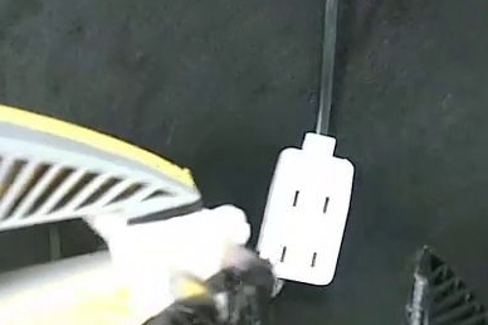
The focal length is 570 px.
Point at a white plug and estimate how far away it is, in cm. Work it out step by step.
Position in the image: (311, 184)
Endpoints: (291, 280), (323, 135)
Apparent span = √((323 − 291)² + (280 − 135)²) = 148 px
Real span ≈ 5.7 cm
Depth = focal length × real span ÷ apparent span = 570 × 5.7 ÷ 148 = 22.0 cm
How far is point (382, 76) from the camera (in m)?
0.229
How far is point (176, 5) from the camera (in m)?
0.217
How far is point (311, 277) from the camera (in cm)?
21.7
